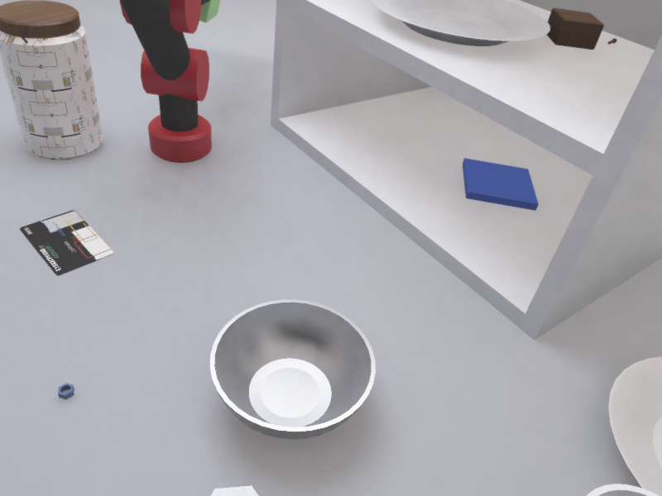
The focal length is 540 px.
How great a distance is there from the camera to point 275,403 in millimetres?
399

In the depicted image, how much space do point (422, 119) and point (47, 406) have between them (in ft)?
1.968

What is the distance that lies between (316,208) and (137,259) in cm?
20.1

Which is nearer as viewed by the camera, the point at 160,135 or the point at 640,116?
the point at 640,116

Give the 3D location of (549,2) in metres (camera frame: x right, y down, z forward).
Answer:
(0.279, -0.315, 0.688)

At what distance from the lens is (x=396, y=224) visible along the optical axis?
594 millimetres

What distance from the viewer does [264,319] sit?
425mm

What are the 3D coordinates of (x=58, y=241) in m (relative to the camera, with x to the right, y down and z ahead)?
(-0.260, -0.006, 0.513)

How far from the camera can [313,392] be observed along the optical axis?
0.410 metres

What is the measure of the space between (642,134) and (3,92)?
768 millimetres

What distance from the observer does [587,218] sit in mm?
407

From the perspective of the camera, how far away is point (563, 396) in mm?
440

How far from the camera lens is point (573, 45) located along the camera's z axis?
57.7 cm

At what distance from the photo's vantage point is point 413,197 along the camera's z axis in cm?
61.5

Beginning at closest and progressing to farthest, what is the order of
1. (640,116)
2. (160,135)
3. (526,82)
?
1. (640,116)
2. (526,82)
3. (160,135)

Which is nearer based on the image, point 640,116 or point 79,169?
point 640,116

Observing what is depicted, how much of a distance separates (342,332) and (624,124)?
0.249 meters
